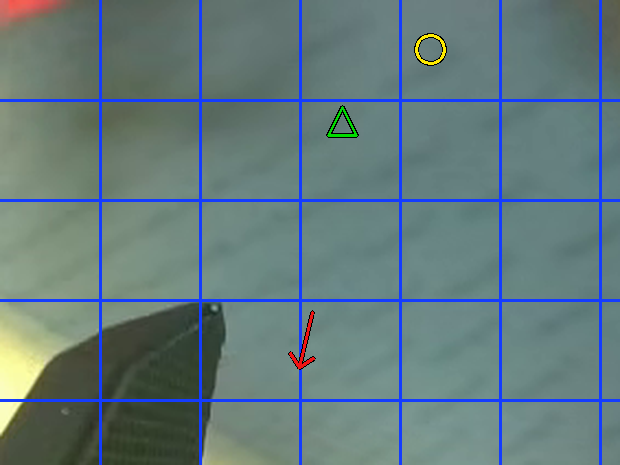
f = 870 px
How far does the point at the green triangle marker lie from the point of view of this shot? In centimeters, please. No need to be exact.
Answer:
22 cm
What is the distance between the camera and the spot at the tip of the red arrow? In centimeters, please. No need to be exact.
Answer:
28 cm
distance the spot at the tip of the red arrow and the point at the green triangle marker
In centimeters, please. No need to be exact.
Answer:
9 cm
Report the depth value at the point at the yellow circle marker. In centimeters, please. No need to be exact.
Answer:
19 cm
